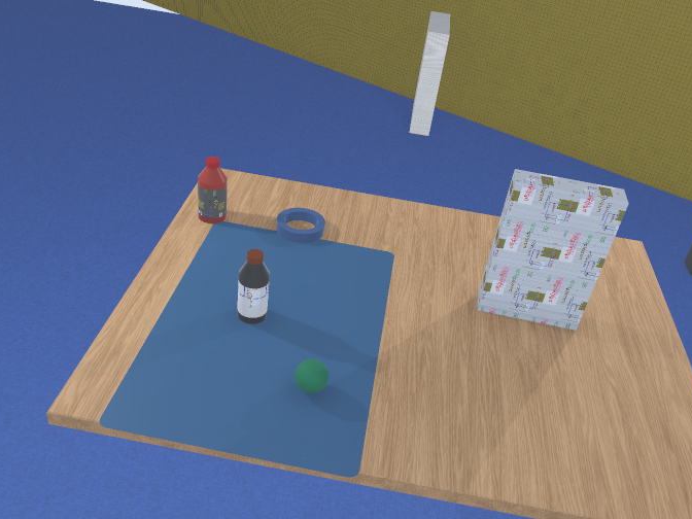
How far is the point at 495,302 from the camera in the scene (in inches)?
54.62

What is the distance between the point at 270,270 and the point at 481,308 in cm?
43.7

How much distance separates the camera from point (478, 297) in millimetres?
1431

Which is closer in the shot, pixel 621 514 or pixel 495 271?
pixel 621 514

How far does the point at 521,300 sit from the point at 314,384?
48.1 centimetres

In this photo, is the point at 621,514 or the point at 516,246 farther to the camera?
the point at 516,246

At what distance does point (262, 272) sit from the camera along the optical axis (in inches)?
48.74

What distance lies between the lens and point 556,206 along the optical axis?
1248mm

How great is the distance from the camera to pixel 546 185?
1236 mm

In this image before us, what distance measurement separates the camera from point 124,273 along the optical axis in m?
2.826

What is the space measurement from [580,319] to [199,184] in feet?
2.757

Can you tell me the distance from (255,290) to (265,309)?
2.27 inches

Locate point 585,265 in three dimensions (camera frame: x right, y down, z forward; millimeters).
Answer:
(449, 11, 1305)

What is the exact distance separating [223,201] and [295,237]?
17.7 centimetres

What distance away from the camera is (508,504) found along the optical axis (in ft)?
3.422

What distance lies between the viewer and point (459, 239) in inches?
63.69

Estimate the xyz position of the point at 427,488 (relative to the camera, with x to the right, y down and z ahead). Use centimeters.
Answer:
(12.3, 34.6, 104.8)

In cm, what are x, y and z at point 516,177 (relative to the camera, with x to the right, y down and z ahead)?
(30.6, -14.7, 124.8)

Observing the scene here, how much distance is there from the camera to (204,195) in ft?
4.940

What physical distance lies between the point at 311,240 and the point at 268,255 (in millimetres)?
112
